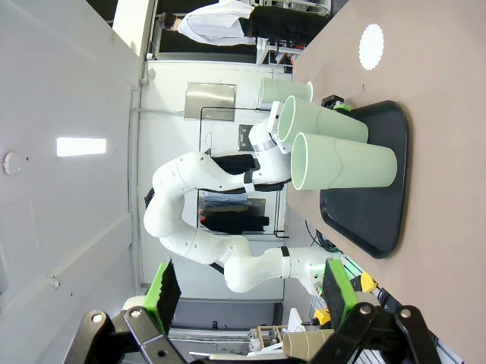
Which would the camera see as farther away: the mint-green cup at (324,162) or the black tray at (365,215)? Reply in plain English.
Of the pair the mint-green cup at (324,162) and the black tray at (365,215), the one farther out is the black tray.
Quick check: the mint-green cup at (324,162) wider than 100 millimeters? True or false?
false
